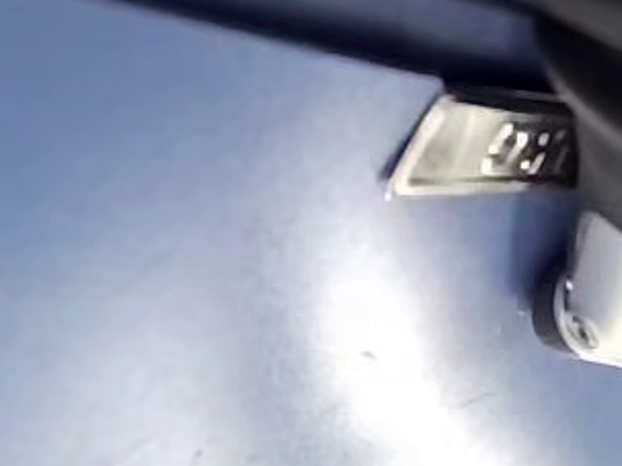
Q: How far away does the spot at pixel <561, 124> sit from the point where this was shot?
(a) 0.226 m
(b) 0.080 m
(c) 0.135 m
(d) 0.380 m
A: b
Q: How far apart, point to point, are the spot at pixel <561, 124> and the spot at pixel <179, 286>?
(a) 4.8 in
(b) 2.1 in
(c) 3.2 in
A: b
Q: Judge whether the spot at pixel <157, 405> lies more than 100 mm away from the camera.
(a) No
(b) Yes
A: a
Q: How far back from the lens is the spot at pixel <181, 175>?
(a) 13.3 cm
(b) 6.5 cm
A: b
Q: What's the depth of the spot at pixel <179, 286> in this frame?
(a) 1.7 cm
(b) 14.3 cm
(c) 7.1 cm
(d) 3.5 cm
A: c
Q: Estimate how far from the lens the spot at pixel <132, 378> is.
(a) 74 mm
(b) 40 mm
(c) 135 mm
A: a
